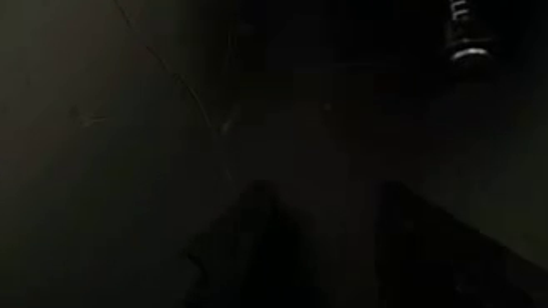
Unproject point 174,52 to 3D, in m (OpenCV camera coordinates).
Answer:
(-0.026, -0.026, 0.139)

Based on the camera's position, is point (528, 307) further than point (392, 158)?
No

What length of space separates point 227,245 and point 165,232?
0.048 metres

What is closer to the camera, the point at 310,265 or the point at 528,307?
the point at 528,307

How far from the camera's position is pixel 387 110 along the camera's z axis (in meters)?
0.117

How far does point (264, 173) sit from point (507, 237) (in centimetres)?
5.1

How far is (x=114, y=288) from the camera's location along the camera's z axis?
118 millimetres

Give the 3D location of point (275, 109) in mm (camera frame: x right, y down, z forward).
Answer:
(0, -11, 126)

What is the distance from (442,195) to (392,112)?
0.021 meters

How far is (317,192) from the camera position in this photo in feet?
0.377

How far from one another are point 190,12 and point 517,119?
8.4 cm

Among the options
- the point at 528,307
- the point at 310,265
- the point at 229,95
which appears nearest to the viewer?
the point at 528,307

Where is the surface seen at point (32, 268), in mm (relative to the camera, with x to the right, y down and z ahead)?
(-53, 25, 119)

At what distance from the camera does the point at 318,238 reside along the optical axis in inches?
4.39

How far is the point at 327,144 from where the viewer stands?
118 mm

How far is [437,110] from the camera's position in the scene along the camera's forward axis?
0.376 feet

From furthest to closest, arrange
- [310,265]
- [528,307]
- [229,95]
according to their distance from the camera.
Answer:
[229,95]
[310,265]
[528,307]

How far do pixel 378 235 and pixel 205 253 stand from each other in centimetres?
4.3

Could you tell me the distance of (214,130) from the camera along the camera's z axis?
128mm

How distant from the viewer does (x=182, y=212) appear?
4.86 inches

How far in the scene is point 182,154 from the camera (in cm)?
12.9

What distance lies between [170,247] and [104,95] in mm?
45

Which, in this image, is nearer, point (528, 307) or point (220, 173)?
point (528, 307)
